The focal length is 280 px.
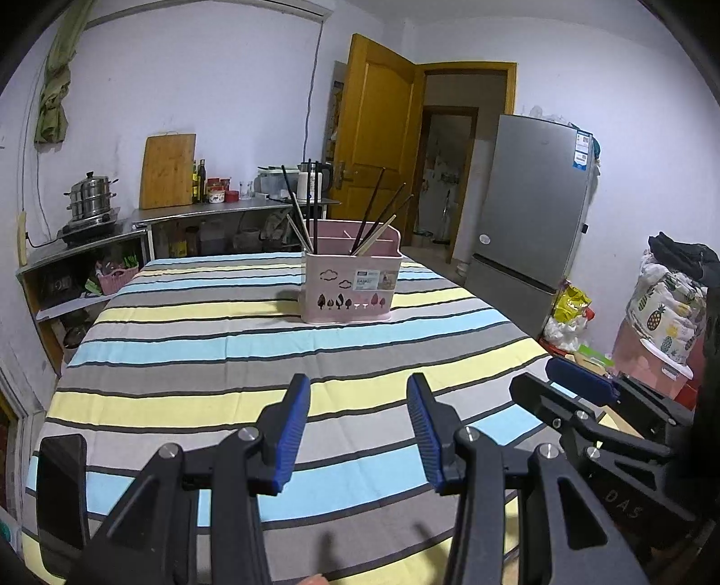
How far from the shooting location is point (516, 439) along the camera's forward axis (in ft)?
0.791

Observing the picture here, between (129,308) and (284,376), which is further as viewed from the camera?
(129,308)

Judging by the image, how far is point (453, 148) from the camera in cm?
349.4

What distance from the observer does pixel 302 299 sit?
0.437m

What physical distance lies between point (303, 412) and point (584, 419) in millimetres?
128

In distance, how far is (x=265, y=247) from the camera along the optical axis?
169.2 centimetres

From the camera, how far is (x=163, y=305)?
0.386m

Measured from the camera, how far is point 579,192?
0.874m

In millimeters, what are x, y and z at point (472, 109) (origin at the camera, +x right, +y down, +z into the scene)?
(1311, -2158, 2532)

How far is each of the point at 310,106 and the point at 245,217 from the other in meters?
0.949

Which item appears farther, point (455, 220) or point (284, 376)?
point (455, 220)

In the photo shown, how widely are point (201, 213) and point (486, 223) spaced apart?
1364 millimetres

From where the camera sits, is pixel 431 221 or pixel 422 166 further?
pixel 431 221

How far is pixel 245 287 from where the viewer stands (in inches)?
18.89

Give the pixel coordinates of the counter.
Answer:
(225, 205)

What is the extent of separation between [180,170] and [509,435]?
1767 mm

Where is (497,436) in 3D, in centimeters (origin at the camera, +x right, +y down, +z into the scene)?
(15.2, 15.5, 24.7)

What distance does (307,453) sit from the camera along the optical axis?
0.705 ft
